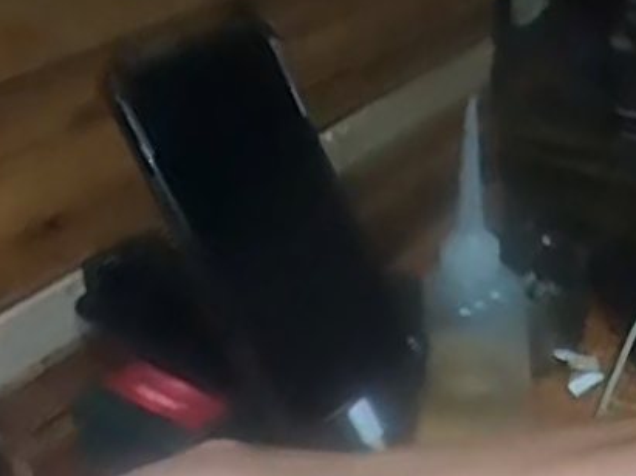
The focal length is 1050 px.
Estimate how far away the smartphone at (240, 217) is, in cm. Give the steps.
Edge pixels: (177, 39), (350, 403)
True size across the line of sight ≈ 15.0 cm
Size in the image = √((350 - 177)² + (403 - 39)²) = 403 px
Depth = focal length × true size / size in the image = 1050 × 15.0 / 403 = 39.1 cm
